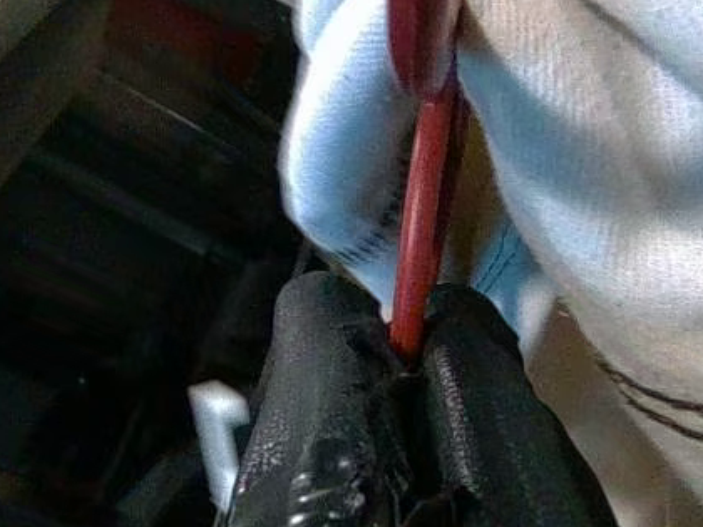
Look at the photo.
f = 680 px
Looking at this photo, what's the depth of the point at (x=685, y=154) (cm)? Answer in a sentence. In camera coordinates, the point at (x=685, y=154) has a depth of 7.6cm.
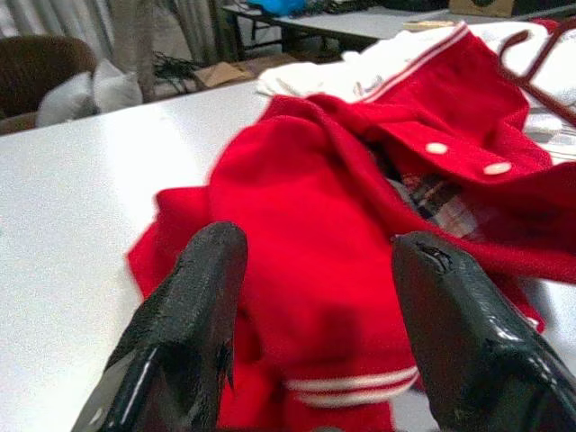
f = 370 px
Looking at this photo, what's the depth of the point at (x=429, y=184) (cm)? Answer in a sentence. In camera coordinates, the point at (x=429, y=184) has a depth of 23.8cm.
